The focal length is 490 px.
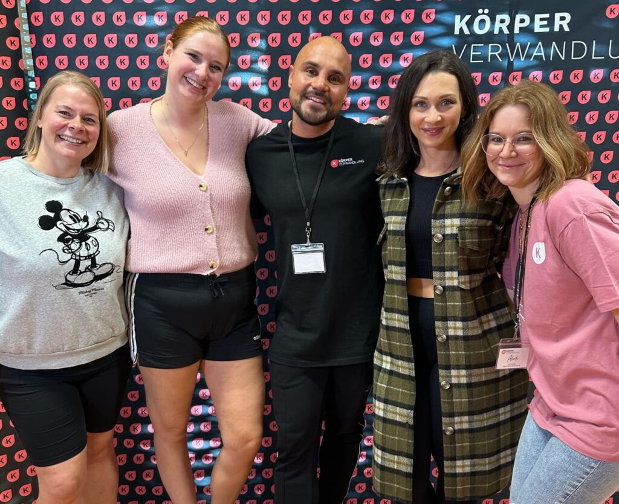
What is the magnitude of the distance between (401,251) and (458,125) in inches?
20.3

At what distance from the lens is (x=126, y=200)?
6.77ft

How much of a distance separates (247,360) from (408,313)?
77 cm

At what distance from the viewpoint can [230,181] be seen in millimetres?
2045

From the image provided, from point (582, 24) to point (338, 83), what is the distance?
122 cm

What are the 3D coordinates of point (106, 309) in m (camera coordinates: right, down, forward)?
(-0.80, 0.23, 1.93)

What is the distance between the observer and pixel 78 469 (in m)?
1.92

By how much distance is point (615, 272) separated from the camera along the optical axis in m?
1.24

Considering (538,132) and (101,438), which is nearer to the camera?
(538,132)

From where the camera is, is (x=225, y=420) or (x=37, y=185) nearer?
(x=37, y=185)

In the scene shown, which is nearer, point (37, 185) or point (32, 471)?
point (37, 185)

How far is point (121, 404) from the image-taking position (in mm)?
2129

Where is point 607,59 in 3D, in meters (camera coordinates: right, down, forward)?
(1.39, -0.90, 2.29)

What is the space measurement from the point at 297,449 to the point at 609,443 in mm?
1148

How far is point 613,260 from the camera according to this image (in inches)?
48.8

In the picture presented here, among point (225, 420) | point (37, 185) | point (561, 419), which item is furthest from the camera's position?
point (225, 420)

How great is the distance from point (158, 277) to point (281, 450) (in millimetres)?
882

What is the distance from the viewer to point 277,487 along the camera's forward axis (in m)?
2.08

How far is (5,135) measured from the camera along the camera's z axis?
228 cm

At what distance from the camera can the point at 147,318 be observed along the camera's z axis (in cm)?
203

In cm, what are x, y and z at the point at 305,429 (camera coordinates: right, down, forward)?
(-2, 73, 200)

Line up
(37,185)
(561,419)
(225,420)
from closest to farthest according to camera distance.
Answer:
(561,419) < (37,185) < (225,420)

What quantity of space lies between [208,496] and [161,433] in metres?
0.75
